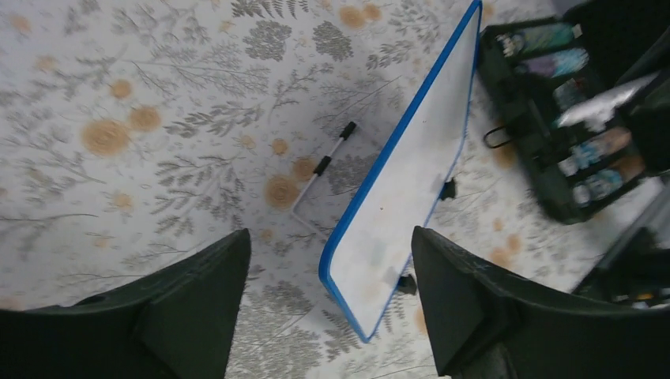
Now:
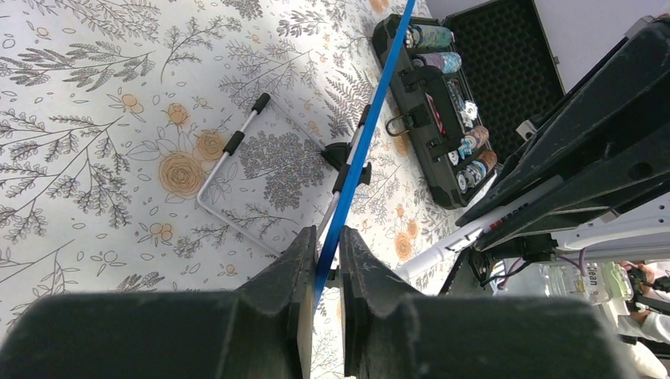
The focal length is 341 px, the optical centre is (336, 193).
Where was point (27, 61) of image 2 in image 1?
[188, 122]
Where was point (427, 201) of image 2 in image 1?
[539, 215]
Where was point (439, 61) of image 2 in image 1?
[550, 64]
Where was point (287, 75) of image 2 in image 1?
[375, 103]
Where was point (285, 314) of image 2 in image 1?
on the gripper
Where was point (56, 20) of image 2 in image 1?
[205, 92]
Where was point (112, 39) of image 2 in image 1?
[237, 97]
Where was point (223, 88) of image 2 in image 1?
[316, 121]
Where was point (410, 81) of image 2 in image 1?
[509, 91]
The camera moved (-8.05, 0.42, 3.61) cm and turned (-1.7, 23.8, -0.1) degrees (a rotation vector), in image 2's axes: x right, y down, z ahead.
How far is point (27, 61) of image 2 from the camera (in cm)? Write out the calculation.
Match in image 1: (188, 122)
Lens distortion: small
With the camera's turn undone = (188, 122) rotated by (1.7, -23.8, 0.1) degrees = (-35, 84)
Parallax in x = -35 - 27 = -62 px
Pixels from centre = -35 - 336 = -371 px
Depth = (focal length * move right - pixels from centre * move ahead) / parallax = (341 * (-8.05) - (-371) * 3.61) / (-62) = (-2745.05 - (-1339.31)) / (-62) = -1405.74 / (-62) = 22.7 cm
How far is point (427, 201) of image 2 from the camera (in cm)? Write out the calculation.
Match in image 1: (539, 215)
Lens distortion: small
With the camera's turn undone = (539, 215) rotated by (1.7, -23.8, 0.1) degrees = (377, 203)
Parallax in x = 377 - 427 = -50 px
Pixels from centre = 377 - 336 = 41 px
Depth = (focal length * move right - pixels from centre * move ahead) / parallax = (341 * (-8.05) - 41 * 3.61) / (-50) = (-2745.05 - 148.01) / (-50) = -2893.06 / (-50) = 57.9 cm
